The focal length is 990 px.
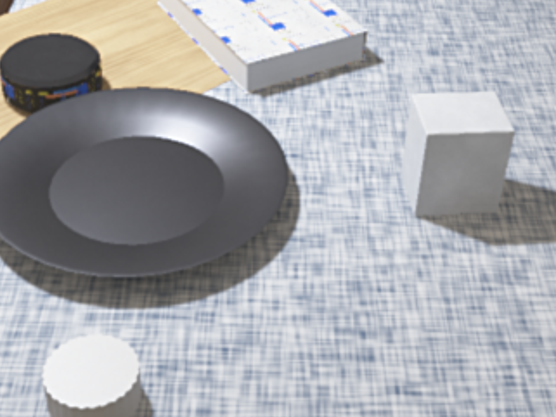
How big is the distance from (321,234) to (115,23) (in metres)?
0.355

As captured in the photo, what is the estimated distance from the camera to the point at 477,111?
730 millimetres

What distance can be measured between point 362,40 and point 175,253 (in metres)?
0.322

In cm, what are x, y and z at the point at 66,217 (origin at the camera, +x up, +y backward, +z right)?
(-0.6, -73.7, -15.5)

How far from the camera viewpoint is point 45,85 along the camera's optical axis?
81.8 cm

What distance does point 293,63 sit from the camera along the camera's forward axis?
2.905ft

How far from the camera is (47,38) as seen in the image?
869 millimetres

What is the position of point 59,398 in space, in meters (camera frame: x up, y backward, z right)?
(-0.109, -0.585, -0.126)

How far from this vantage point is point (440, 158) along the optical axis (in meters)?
0.722

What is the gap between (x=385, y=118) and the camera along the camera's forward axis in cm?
85.6

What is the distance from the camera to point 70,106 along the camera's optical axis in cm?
82.2

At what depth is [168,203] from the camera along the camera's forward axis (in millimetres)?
753

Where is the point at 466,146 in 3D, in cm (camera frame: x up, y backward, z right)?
(4.5, -71.7, 13.7)

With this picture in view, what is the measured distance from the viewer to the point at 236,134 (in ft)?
2.648
